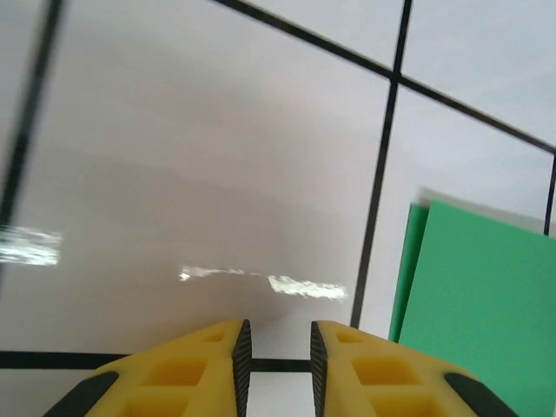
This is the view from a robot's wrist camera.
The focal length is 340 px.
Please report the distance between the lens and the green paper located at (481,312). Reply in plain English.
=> It's 139 millimetres away.
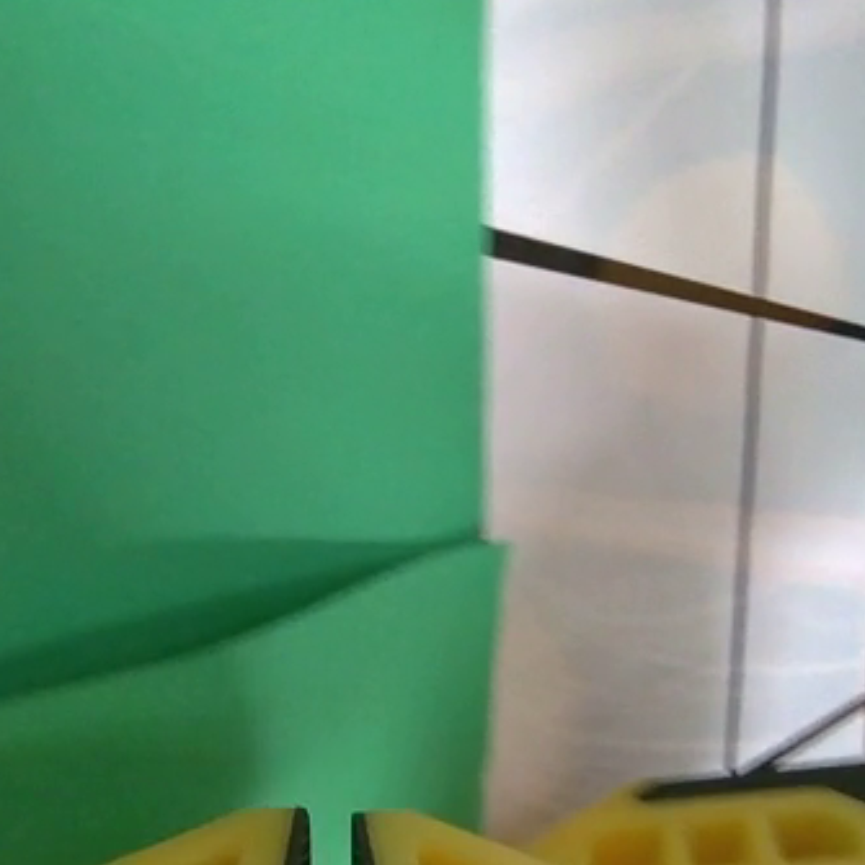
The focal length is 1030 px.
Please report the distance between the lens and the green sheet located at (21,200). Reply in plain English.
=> It's 89 millimetres away.
